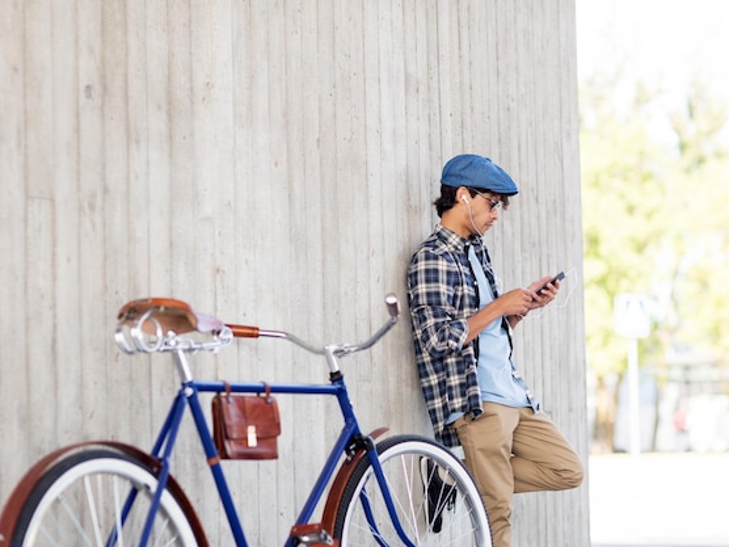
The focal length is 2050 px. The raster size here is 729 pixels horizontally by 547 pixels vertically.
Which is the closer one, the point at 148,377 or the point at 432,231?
the point at 148,377

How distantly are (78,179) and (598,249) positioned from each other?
91.7 feet

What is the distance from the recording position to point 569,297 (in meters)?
9.44

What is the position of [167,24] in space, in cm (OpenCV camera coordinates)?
(-60, -76, 624)

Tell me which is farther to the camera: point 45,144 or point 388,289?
point 388,289

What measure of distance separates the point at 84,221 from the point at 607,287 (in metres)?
28.2

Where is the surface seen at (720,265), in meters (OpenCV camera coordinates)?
(5.80, -0.13, 33.36)

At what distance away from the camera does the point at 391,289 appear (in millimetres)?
7492

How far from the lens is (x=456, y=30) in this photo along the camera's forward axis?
27.2ft

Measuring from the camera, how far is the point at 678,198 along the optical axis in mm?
33123

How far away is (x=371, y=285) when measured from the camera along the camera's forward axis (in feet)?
24.1

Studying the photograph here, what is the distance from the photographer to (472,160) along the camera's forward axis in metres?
7.45

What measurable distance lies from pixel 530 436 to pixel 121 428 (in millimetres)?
2110

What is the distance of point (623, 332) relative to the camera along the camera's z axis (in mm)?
24480

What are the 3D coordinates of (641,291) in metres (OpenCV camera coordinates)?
(4.55, 0.30, 33.62)

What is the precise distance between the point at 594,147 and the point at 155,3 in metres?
27.4

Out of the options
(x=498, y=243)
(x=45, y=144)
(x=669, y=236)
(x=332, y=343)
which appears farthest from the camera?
(x=669, y=236)

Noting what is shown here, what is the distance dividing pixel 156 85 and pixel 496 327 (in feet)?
6.33

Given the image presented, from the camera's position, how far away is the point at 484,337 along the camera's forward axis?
295 inches

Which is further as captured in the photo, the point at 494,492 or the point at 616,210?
the point at 616,210

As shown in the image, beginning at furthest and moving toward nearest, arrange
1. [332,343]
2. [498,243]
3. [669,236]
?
1. [669,236]
2. [498,243]
3. [332,343]

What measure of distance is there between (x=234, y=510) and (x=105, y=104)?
51.4 inches

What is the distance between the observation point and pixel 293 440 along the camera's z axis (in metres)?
6.79
